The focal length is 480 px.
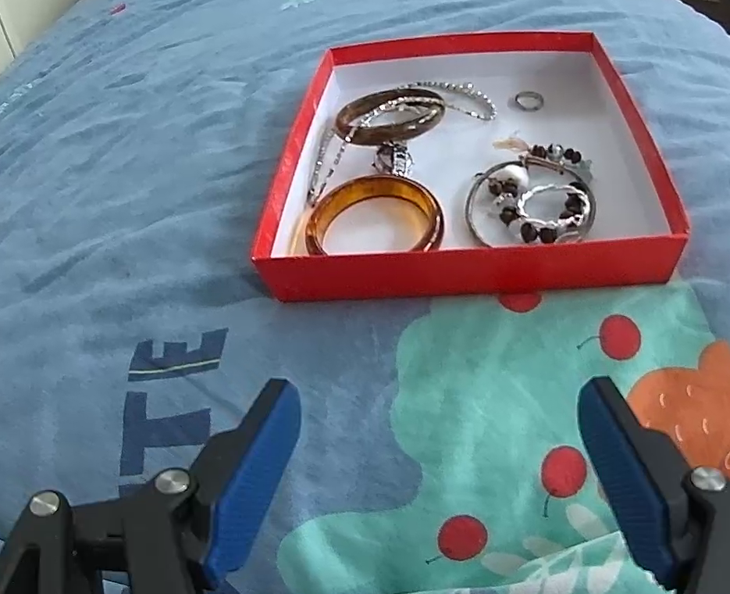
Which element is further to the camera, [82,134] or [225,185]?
[82,134]

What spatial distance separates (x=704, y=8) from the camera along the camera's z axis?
1.220m

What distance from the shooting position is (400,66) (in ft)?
1.091

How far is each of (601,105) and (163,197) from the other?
312 millimetres

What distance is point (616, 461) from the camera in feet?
0.274

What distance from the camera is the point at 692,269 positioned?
0.639 ft

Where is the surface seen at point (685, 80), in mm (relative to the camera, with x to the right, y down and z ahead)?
(246, -167, 285)

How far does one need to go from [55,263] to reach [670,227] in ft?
1.303

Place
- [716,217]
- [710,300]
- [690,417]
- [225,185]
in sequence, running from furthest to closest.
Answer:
[225,185]
[716,217]
[710,300]
[690,417]

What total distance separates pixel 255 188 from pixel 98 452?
0.181 m

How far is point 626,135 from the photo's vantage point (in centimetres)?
24.4

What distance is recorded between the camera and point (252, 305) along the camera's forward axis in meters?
0.244

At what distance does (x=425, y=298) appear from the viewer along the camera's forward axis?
0.738 ft

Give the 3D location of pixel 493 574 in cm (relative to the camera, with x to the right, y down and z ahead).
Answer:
(4.5, 11.0, 16.0)

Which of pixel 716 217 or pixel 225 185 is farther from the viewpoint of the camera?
pixel 225 185

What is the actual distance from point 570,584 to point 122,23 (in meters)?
0.944

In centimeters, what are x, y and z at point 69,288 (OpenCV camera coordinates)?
(-20.4, -0.1, 28.4)

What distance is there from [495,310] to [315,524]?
123 mm

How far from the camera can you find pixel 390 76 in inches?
13.35

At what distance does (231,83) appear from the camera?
0.400m

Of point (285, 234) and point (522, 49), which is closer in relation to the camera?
point (285, 234)

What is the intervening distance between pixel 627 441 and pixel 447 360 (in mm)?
123

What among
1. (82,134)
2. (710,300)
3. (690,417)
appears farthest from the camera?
(82,134)
